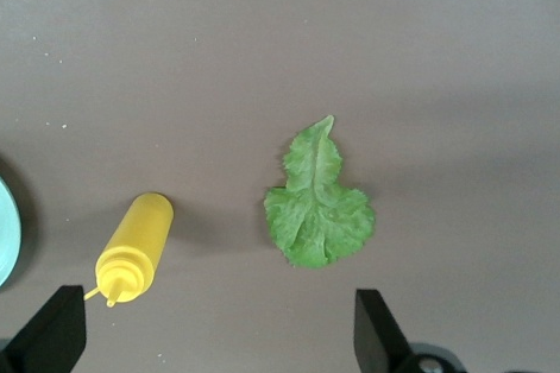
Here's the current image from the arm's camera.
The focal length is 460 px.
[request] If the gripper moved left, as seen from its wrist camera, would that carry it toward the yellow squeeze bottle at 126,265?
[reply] yes
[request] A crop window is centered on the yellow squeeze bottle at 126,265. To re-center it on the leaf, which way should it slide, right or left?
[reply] right
